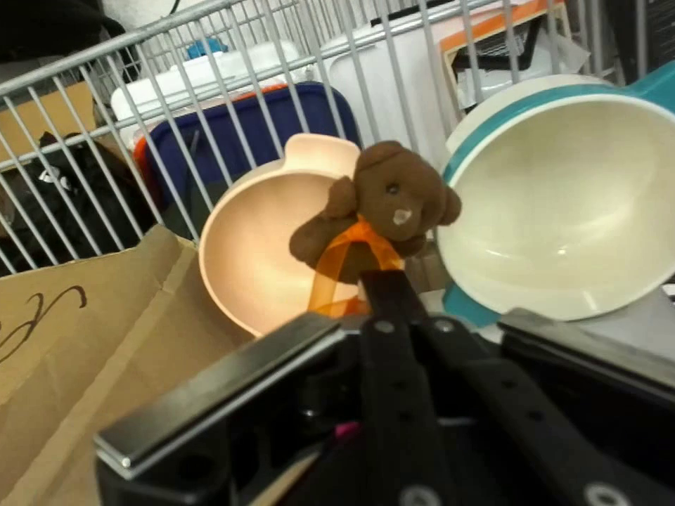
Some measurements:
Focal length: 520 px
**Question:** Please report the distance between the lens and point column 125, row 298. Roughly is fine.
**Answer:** 29 centimetres

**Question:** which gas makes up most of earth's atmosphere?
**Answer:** Nitrogen

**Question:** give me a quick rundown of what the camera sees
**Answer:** A small brown teddy bear with an orange ribbon sits in front of a peach bowl, just past the dark gripper. A cream bowl with a teal rim is on the right and cardboard is on the left. Behind them is a metal wire barrier with bins and other clutter.

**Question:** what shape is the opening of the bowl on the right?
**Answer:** It's round.

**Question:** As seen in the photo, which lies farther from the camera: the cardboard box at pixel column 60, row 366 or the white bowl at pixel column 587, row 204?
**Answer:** the white bowl

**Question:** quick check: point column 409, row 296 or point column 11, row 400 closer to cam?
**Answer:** point column 409, row 296

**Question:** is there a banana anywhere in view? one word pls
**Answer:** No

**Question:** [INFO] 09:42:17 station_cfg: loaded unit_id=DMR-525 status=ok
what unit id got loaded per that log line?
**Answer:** DMR-525

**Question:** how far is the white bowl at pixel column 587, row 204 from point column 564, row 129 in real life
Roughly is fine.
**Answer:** 5 centimetres

